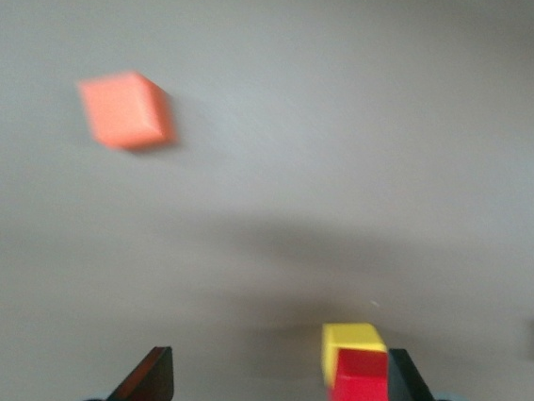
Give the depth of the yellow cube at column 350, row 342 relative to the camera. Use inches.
The depth is 13.4 in.
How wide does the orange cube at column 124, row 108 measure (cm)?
Something like 7.5 cm.
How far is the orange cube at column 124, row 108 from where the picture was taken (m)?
It's 0.302 m away.
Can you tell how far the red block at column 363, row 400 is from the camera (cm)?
The red block at column 363, row 400 sits about 28.0 cm away.
